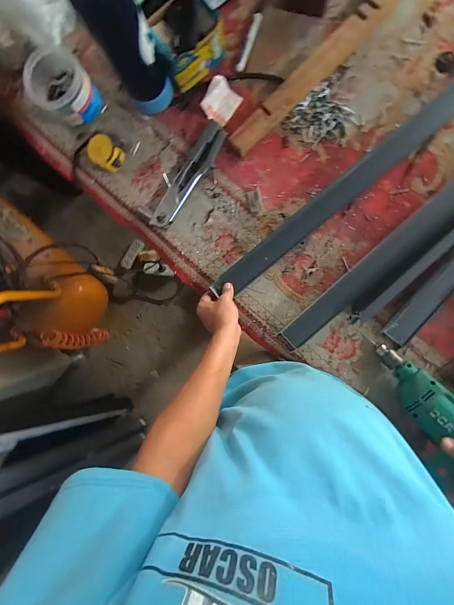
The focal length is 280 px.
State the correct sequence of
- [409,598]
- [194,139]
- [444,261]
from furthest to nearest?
[194,139], [444,261], [409,598]

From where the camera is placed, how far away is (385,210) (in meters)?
0.554

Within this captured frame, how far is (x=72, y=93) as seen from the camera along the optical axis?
0.558 metres

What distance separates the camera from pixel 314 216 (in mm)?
560

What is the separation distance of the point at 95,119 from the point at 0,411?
108.0 cm

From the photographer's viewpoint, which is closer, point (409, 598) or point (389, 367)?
point (409, 598)

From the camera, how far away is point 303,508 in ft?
0.732

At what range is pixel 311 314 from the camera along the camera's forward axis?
566 millimetres

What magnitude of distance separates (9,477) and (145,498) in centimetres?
109.6

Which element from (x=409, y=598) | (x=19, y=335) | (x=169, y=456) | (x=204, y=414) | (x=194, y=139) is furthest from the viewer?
(x=19, y=335)

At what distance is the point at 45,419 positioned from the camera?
4.090 ft

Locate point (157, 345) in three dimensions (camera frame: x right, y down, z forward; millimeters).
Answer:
(-357, 224, 1426)

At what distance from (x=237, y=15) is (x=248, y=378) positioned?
0.732 m

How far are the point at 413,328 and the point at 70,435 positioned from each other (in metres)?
1.314

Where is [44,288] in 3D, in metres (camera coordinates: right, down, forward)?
(-0.663, -0.050, 1.002)

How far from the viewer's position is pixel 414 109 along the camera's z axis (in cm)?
53.9

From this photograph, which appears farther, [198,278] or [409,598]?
[198,278]

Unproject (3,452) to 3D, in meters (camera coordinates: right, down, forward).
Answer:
(-0.753, 0.504, 0.931)

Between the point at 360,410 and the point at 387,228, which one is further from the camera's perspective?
the point at 387,228

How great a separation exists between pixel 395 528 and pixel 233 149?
2.051ft

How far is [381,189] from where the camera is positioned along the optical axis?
21.95 inches

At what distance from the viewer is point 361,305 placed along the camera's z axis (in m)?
0.551

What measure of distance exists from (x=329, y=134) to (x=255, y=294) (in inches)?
14.05
